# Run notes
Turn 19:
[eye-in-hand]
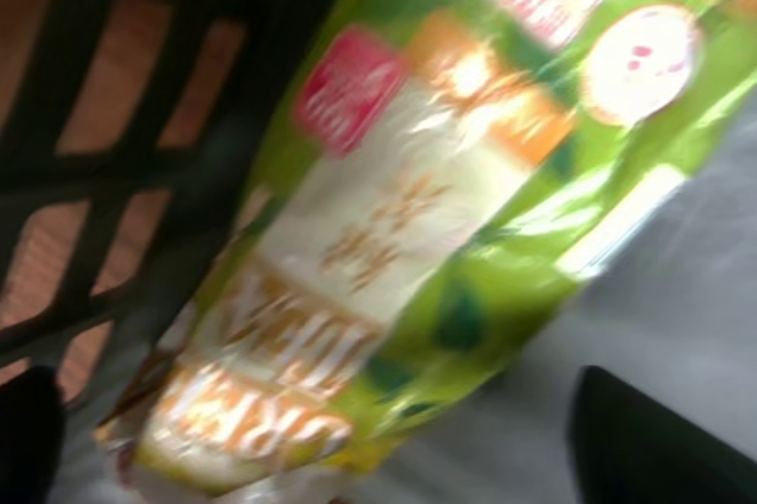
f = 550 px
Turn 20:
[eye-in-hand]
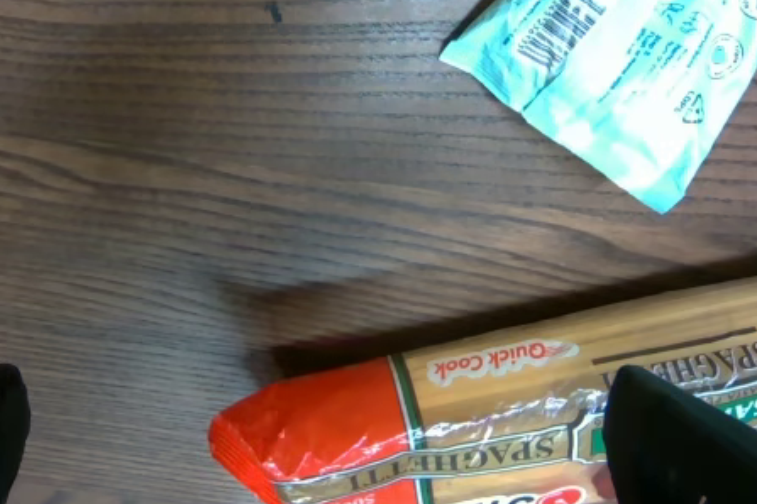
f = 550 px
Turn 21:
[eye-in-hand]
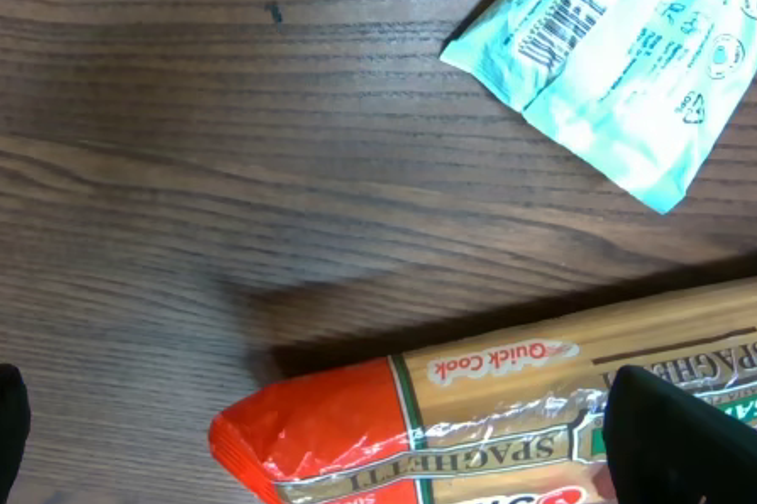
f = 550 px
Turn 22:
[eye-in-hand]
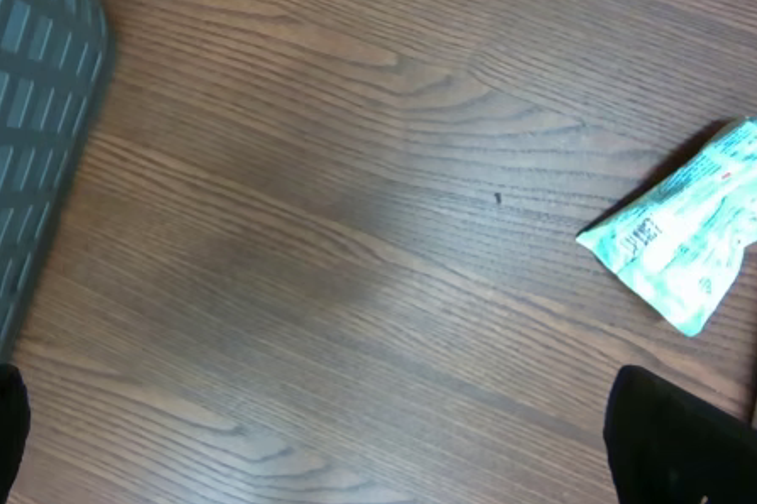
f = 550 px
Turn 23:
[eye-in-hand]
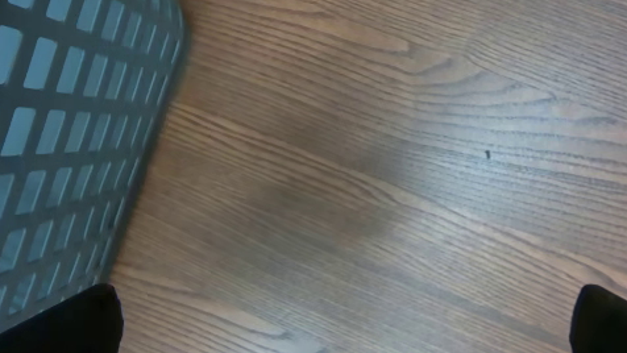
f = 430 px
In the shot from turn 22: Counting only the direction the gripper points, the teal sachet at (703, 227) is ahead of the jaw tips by 22.5 cm.
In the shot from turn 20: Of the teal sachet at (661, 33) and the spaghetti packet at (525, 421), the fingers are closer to the spaghetti packet.
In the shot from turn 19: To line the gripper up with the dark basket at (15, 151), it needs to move 3.6 cm to the left.
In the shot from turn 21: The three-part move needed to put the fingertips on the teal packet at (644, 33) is 9.8 cm to the right, 4.7 cm up and 9.3 cm forward.
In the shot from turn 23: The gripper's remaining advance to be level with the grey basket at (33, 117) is 14.3 cm.
